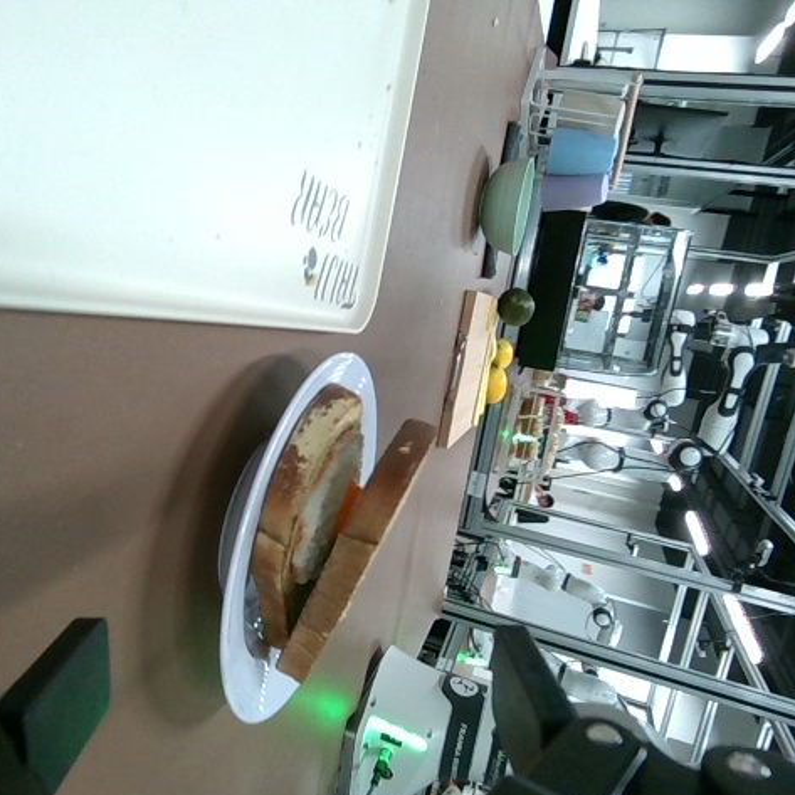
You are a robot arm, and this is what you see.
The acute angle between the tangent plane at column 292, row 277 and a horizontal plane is 1 deg.
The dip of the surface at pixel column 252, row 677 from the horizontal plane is 14 deg.
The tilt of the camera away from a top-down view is 77 deg.
